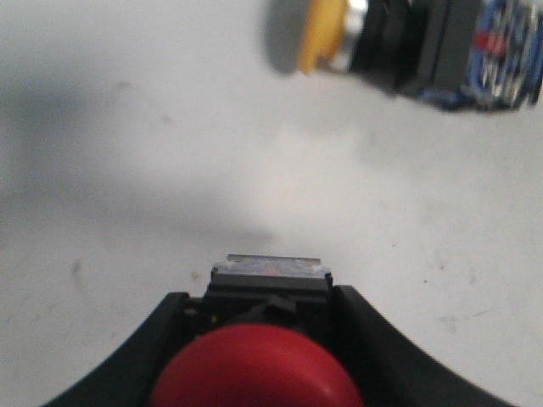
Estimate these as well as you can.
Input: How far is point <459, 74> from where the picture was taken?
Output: 151 millimeters.
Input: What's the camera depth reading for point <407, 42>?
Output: 158 millimeters.
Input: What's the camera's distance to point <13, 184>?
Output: 196 millimeters.
